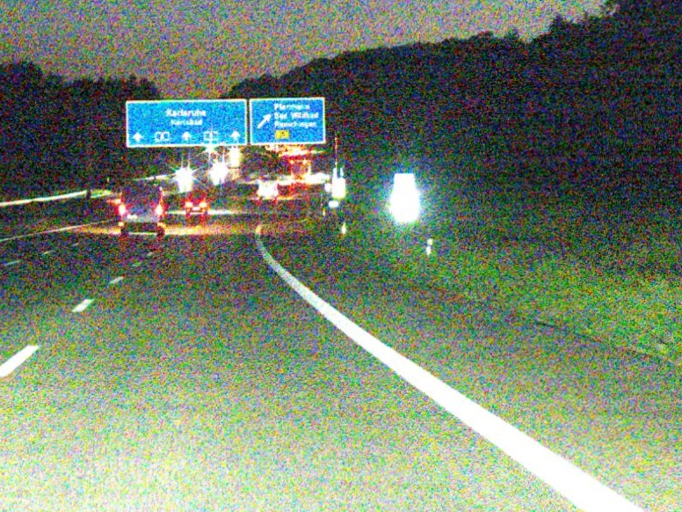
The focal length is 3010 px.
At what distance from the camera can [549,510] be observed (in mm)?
16395

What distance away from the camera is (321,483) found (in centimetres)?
1786

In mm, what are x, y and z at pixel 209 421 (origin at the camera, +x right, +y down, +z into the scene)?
(-1002, 1253, 22897)

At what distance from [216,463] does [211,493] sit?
1930 millimetres

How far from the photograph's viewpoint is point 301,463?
19.0 metres

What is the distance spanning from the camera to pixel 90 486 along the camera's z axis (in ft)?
56.5

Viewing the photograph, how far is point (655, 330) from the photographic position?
1524 inches

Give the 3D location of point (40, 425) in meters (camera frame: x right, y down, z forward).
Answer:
(-2.23, 1.25, 22.28)

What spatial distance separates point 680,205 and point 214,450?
47.9m

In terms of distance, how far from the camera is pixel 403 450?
20097mm

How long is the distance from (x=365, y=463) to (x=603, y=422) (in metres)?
4.88

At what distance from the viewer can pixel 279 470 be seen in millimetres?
18552

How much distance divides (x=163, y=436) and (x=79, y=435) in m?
0.60

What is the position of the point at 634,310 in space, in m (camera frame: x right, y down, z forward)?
(4.26, 0.79, 43.97)

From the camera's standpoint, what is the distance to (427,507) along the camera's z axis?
16.5m

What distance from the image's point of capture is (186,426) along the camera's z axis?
22404mm
